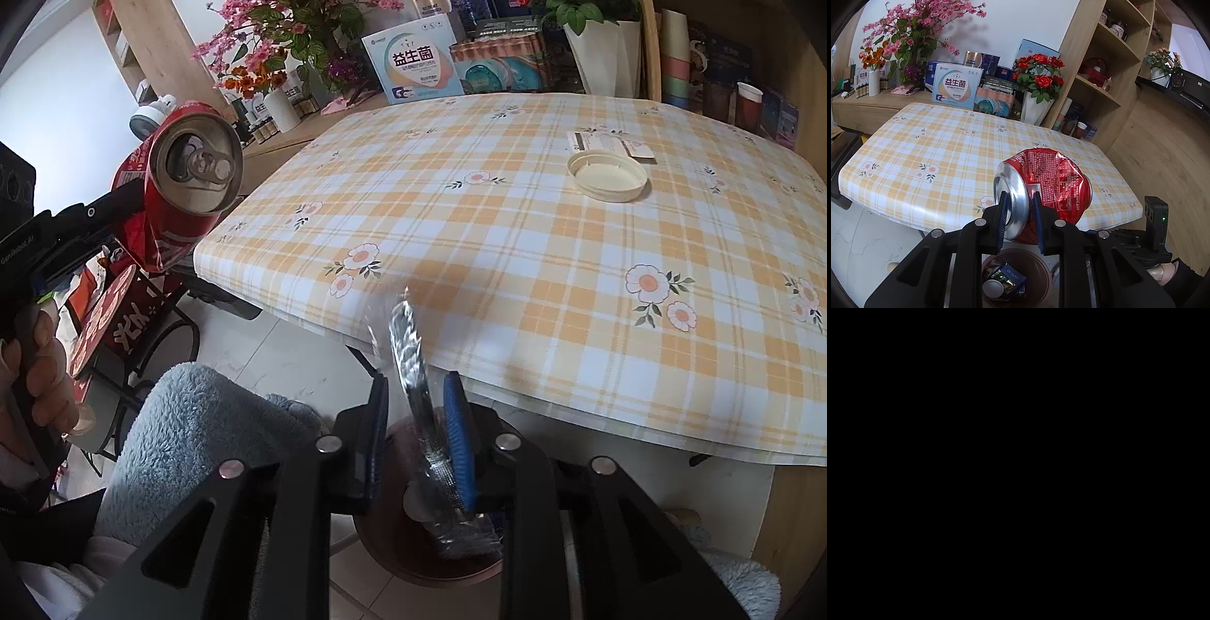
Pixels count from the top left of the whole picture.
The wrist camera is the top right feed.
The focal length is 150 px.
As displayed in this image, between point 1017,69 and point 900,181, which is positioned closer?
point 900,181

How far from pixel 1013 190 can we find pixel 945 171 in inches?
11.45

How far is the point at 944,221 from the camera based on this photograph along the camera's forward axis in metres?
0.251

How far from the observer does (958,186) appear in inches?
12.85

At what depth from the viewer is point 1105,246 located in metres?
0.056

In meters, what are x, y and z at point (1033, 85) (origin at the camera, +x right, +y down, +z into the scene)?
(0.071, -0.357, 0.658)

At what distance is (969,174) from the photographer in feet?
1.211

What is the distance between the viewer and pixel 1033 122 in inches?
32.30

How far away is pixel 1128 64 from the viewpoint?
0.649m

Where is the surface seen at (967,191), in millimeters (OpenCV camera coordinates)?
(-122, 81, 325)

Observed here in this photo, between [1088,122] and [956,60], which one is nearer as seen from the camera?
[956,60]

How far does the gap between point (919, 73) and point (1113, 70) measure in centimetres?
141.9

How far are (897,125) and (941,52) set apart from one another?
29.05 inches

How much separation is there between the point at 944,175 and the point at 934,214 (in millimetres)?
109

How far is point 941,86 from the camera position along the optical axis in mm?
668

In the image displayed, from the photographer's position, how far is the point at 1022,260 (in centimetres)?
49.4

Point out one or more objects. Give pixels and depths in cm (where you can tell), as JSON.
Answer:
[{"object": "crushed red cola can", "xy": [1051, 182], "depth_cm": 13.9}, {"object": "brown trash bin", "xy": [1041, 267], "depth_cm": 42.8}, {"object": "wooden shelf", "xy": [1112, 46]}, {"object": "blue packet", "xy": [1008, 282], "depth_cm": 45.4}]

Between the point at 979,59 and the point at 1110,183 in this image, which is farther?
the point at 979,59
